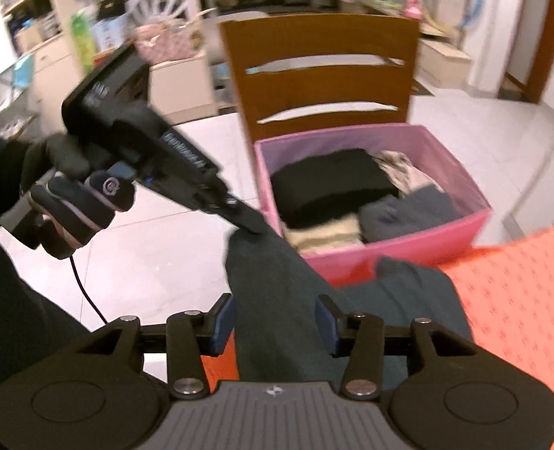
**how far away is the orange cloth @ [520, 320] from the camera in this shot
[metres] Number only.**
0.216

**Let me know the depth of pixel [422, 107]. [metres] Number only.**
1.818

**I want to know how far the orange cloth @ [520, 320] is from the wooden chair @ [322, 83]. [metres] Number only.**
0.549

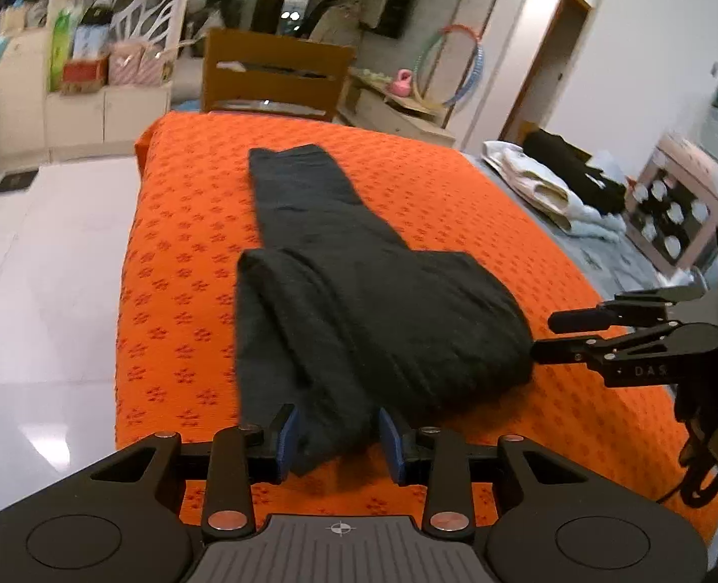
**how far away is pixel [396, 107] from the camera in this shot
[metres] Number only.**
3.076

**Let me know the depth of the orange patterned tablecloth @ [185, 292]. [metres] Number only.**
0.232

**I want to know how far the wooden chair @ [275, 72] is from the orange patterned tablecloth @ [185, 292]. [metres] Number only.**
0.920

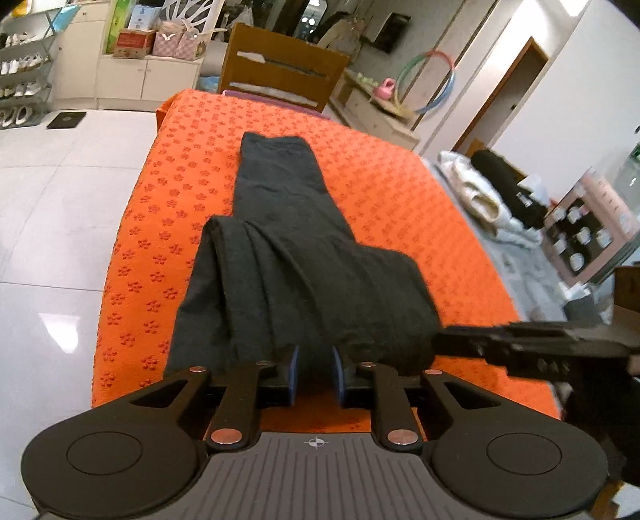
**how far away is the orange table @ [400, 192] from the camera in this shot
[metres] Number only.**
0.476

**Let me know the depth of pixel [527, 120]. [metres] Number only.**
0.953

**I want to know how far the orange table @ [400, 192] is from pixel [394, 241]. [metres] Number only.**
0.149

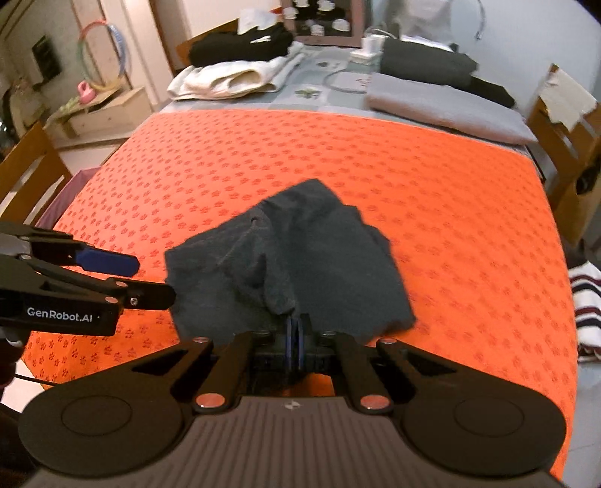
**how far away is pixel [278, 178] from the camera in this shot
[metres] Number only.**
0.350

**Let me know the depth of pixel [347, 183]. [metres] Number only.**
0.333

**I want to know how far pixel [298, 61] is from pixel [295, 77]. [metres] Number only.**
0.094

